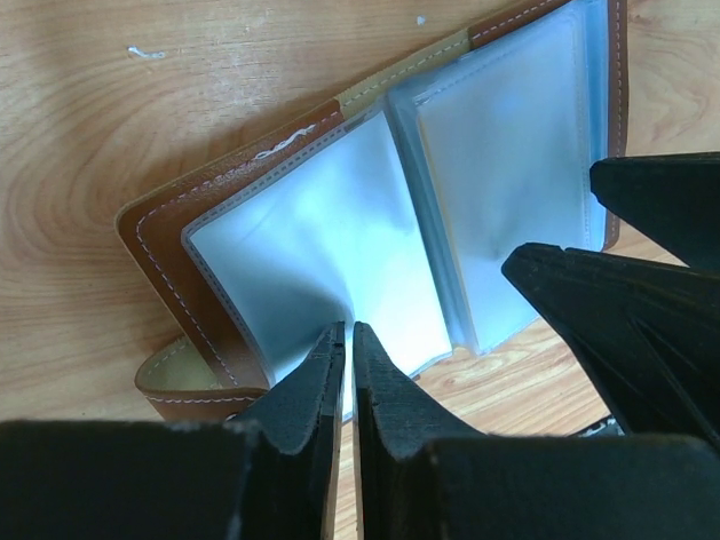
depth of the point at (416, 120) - 4.9 inches
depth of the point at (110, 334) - 4.7 inches
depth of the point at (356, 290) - 5.6 inches
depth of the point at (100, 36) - 3.8 inches
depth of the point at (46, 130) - 3.8 inches
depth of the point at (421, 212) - 5.6 inches
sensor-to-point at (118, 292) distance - 4.6 inches
